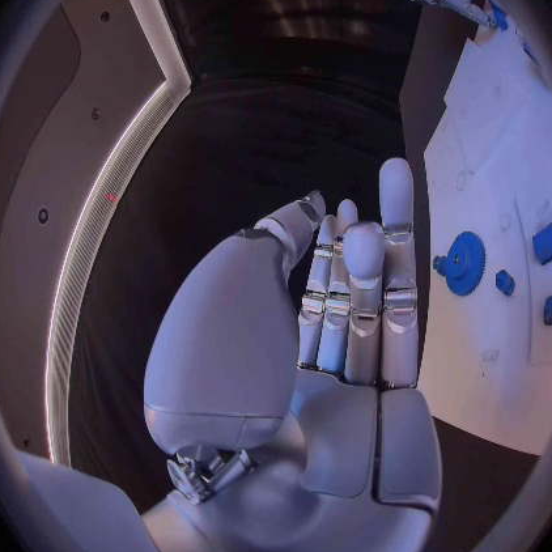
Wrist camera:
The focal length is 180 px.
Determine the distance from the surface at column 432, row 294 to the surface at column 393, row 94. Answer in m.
1.141 m or so.
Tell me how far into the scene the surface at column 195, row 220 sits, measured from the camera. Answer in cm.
Depth: 75.4 cm.
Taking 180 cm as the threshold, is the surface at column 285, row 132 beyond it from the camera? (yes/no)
no
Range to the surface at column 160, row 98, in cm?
Roughly 96.7 cm.
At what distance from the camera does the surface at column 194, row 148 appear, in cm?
Around 89.1 cm.
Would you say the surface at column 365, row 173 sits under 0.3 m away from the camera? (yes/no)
no
